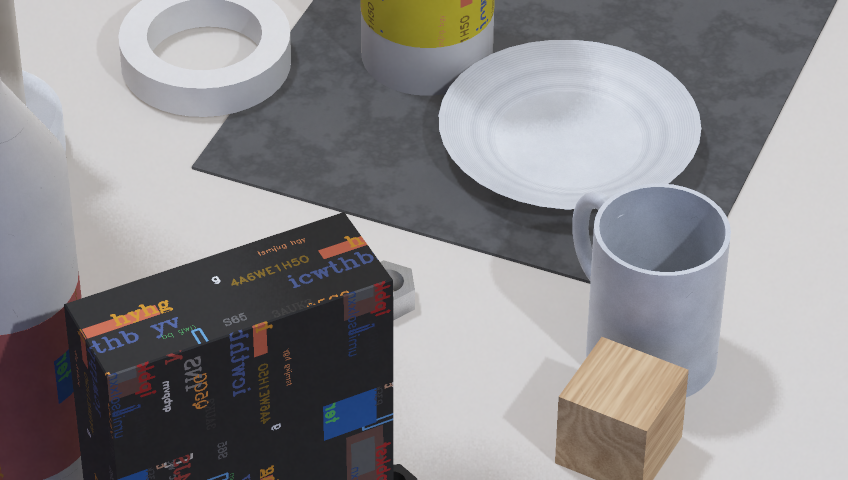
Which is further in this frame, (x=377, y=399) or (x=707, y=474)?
(x=707, y=474)

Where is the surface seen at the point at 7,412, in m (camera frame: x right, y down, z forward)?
(-0.223, 0.092, 1.506)

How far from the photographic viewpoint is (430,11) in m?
1.80

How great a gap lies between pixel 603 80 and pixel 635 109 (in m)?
0.03

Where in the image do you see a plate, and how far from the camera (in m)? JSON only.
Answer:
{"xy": [568, 122], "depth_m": 1.826}

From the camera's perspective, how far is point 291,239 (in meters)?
1.45

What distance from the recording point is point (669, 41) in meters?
1.90

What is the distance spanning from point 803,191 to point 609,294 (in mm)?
232

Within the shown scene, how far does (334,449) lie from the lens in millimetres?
1492

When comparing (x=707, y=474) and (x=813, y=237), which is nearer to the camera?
(x=707, y=474)

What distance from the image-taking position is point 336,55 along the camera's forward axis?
6.175 ft

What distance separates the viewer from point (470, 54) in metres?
1.84

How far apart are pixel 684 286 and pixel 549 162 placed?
0.23 meters

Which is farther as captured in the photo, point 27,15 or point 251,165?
point 27,15

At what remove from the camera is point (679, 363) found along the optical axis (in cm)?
163.0

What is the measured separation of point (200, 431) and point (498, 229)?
0.37m

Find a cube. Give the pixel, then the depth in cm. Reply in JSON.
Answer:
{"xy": [620, 414], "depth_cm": 156.7}

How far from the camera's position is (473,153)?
1790 millimetres

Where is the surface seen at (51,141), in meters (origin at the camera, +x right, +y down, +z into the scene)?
(-0.191, -0.050, 1.444)
